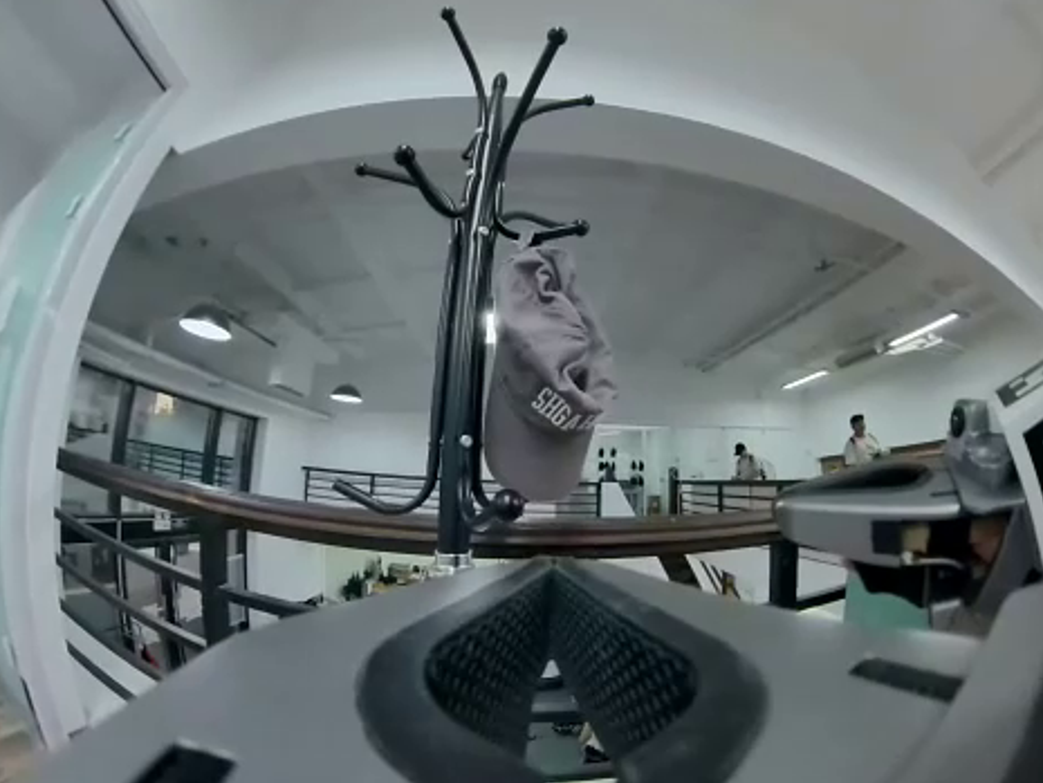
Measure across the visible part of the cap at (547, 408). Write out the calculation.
True span ≈ 26.2 cm
Edge pixels: (538, 502), (565, 249)
Span in the image = √((565 − 538)² + (502 − 249)²) = 254 px
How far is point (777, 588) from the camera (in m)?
0.638
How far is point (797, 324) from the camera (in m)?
4.276
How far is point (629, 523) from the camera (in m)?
0.654
